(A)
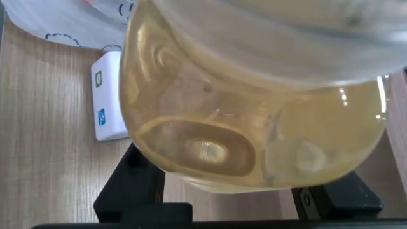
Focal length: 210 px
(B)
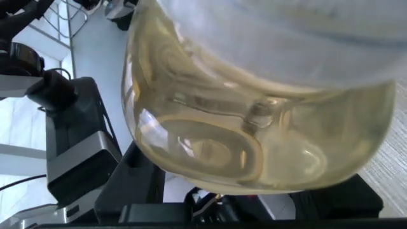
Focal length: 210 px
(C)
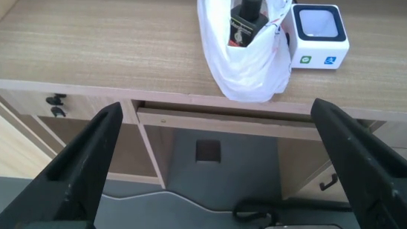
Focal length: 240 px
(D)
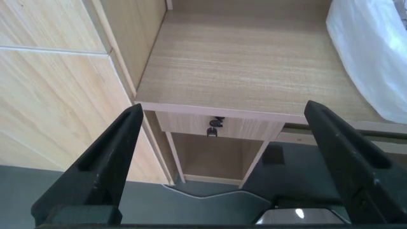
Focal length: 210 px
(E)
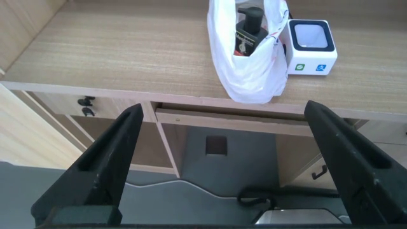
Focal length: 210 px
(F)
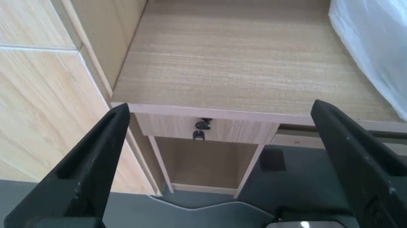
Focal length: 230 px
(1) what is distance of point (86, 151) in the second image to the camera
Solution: Depth: 39.2 centimeters.
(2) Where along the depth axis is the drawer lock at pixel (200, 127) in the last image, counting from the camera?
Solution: It's about 44.5 centimeters away.
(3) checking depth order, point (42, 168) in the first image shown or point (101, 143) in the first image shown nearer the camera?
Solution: Should be point (42, 168) in the first image shown.
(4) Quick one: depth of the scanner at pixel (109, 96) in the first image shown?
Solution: Somewhere near 21.9 centimeters.
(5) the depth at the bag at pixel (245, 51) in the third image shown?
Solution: Depth: 31.5 centimeters.
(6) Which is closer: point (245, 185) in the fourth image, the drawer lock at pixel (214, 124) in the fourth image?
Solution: The drawer lock at pixel (214, 124) in the fourth image is in front.
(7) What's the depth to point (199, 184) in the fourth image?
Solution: Maybe 102.1 centimeters.
